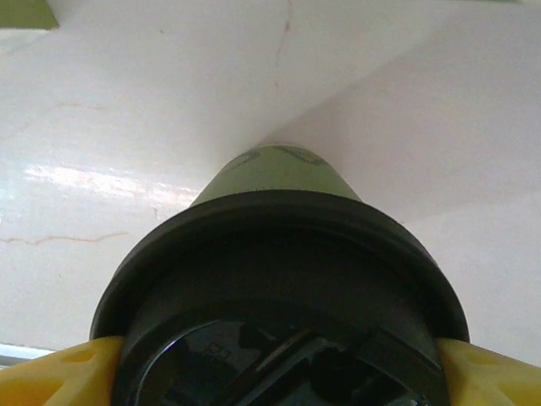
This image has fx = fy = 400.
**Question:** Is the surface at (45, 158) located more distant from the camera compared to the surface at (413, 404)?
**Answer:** yes

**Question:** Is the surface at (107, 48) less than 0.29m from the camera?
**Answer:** yes

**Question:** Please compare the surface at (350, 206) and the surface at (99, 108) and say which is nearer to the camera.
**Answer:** surface at (350, 206)

